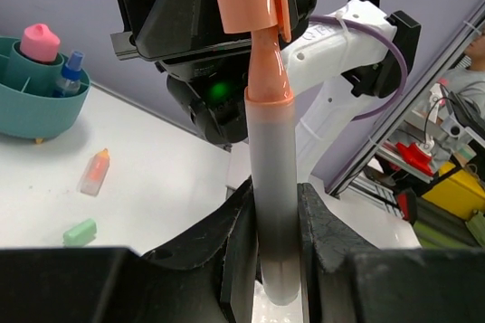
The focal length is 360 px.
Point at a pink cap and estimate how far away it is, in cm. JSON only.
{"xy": [41, 43], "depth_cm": 47.4}
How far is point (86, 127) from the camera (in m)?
0.616
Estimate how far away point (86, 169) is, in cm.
54.6
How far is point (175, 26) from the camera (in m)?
0.138
